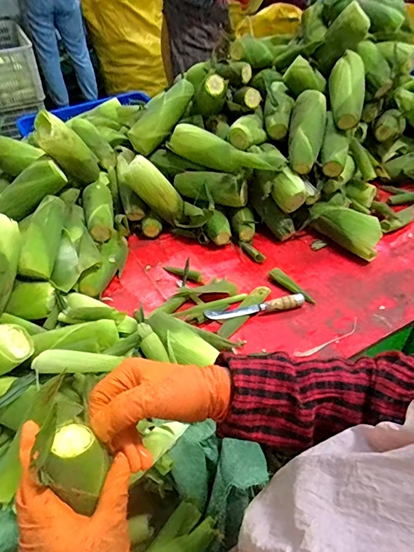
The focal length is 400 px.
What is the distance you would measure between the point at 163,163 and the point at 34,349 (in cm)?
55.2

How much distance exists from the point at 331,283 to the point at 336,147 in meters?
0.30

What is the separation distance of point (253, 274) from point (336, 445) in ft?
1.88

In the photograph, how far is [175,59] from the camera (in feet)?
6.26

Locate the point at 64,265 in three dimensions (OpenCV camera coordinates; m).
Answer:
(-0.288, -0.019, 0.791)

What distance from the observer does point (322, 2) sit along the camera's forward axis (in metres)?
1.10

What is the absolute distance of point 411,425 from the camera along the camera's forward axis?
0.28 meters

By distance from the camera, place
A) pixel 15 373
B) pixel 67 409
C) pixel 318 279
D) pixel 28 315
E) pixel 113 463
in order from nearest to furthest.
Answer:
pixel 113 463 < pixel 67 409 < pixel 15 373 < pixel 28 315 < pixel 318 279

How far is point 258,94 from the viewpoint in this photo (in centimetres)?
99.1

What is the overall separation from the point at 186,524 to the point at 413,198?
0.92 metres

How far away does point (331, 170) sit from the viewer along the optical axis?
3.010 feet

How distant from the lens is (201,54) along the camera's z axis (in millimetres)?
1850

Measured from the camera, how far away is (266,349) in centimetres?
73.3

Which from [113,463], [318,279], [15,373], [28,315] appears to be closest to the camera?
[113,463]

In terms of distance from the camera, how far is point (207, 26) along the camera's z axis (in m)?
1.78

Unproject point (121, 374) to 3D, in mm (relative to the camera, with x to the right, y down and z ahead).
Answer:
(-77, 89, 347)

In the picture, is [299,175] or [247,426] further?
[299,175]

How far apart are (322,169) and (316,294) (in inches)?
11.63

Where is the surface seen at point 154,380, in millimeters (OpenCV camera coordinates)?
(-45, 89, 332)

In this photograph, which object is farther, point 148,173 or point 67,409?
point 148,173

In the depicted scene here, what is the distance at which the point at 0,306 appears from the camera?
2.356ft

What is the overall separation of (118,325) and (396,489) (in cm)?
57.5

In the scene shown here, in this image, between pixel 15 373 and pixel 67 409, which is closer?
pixel 67 409
